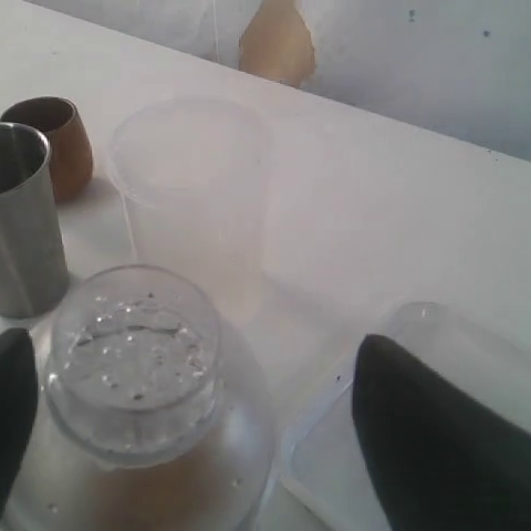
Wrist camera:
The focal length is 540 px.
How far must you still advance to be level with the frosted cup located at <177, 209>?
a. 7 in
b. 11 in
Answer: a
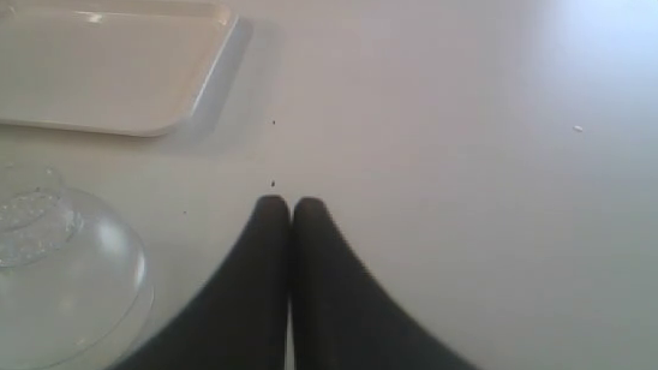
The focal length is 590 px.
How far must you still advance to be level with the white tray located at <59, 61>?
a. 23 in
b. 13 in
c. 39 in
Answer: b
